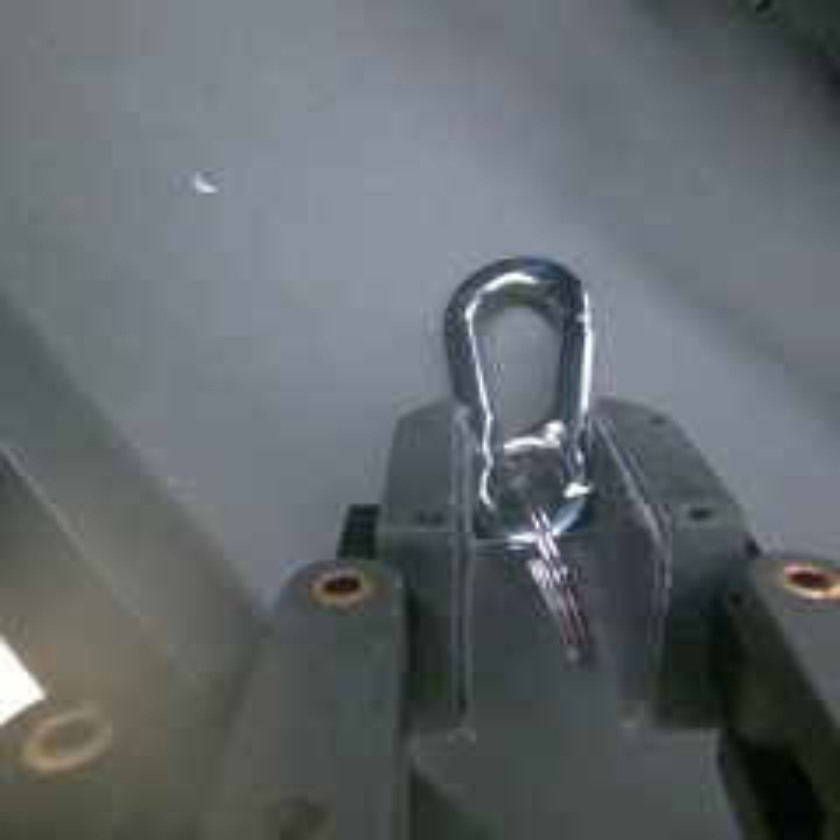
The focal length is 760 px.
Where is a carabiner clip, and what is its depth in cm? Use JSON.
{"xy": [526, 281], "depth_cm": 11.4}
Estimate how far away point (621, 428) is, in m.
0.094
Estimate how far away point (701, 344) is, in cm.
12.6
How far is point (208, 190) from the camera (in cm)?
13.1
